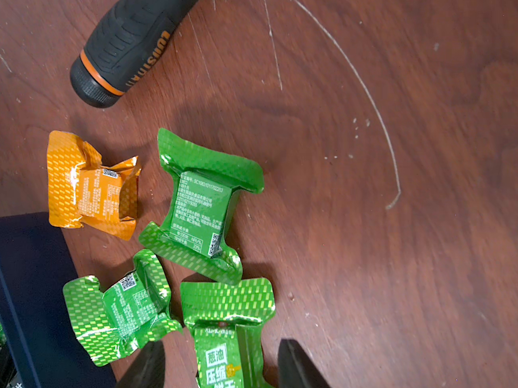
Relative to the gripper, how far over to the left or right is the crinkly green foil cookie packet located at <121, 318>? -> 0.075 meters to the left
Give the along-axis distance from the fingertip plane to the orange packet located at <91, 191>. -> 0.108 meters
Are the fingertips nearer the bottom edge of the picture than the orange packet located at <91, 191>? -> Yes
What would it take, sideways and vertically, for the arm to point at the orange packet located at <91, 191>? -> 0.095 meters to the left, then 0.014 meters up
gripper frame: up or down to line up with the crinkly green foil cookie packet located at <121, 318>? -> Down
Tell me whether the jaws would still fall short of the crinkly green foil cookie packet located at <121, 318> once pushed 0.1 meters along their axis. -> No
